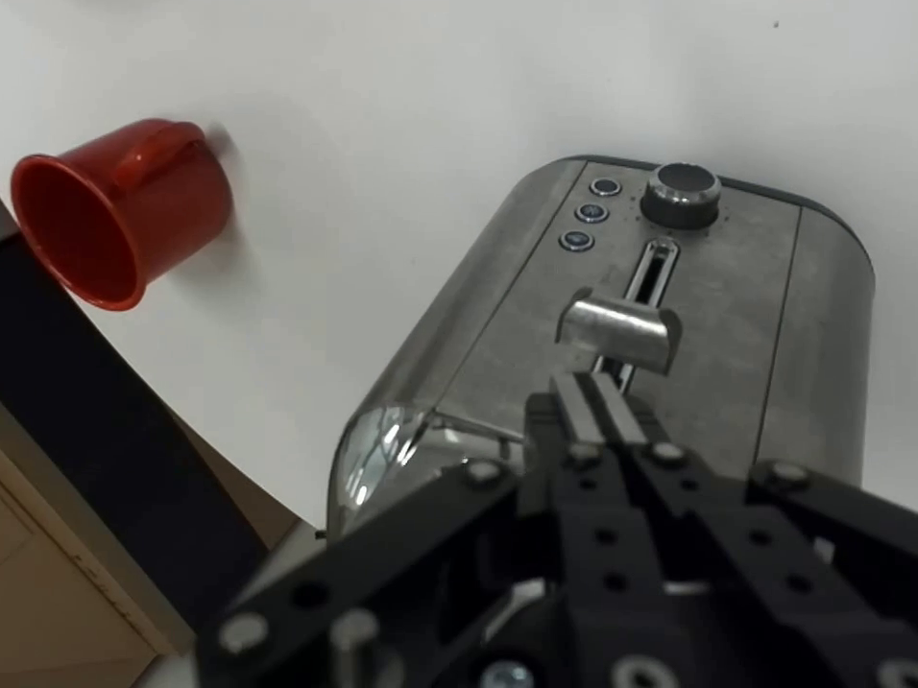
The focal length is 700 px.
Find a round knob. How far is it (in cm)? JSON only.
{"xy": [680, 195], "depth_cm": 24.8}
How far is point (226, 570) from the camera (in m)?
1.009
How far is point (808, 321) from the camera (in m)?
0.218
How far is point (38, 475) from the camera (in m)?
0.846
